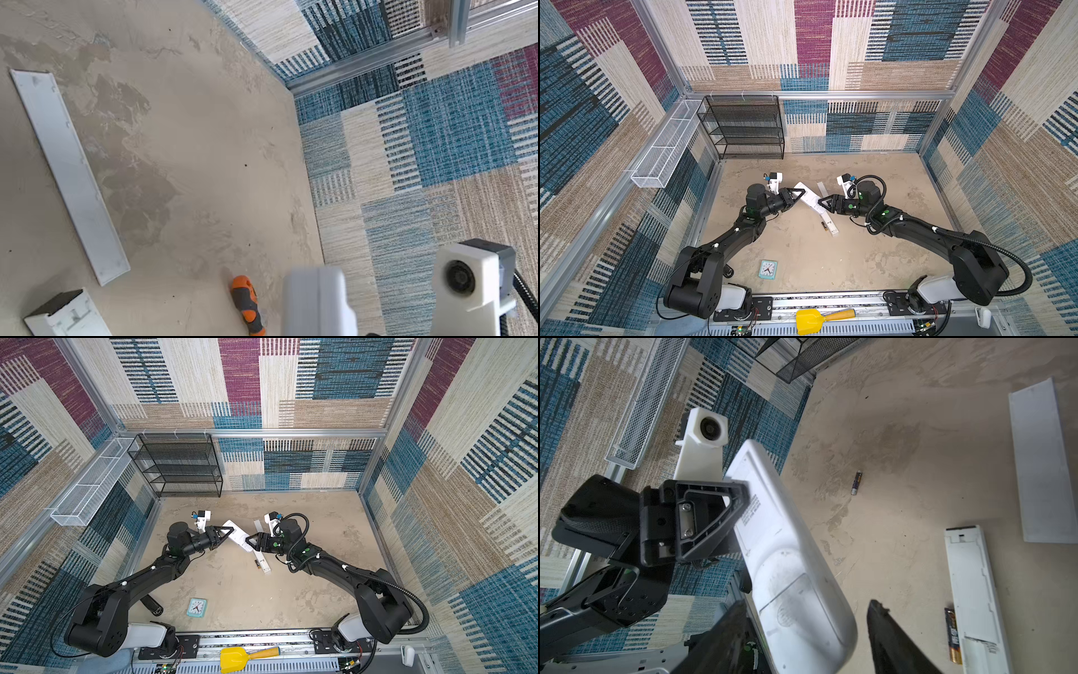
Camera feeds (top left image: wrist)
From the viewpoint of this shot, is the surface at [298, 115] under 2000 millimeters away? Yes
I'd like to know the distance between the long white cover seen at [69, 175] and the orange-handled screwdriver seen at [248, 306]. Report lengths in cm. distance from the long white cover seen at [69, 175] to the orange-handled screwdriver seen at [248, 306] is roughly 23 centimeters
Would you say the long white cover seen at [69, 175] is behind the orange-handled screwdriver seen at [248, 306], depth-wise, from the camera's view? No
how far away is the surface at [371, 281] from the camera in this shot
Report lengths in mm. From where the picture was taken, the surface at [371, 281] is about 739 millimeters away.
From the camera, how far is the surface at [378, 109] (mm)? The surface at [378, 109] is at a depth of 793 millimeters.
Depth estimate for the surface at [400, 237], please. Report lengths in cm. In this image, the depth of the surface at [400, 237] is roughly 72 centimeters.
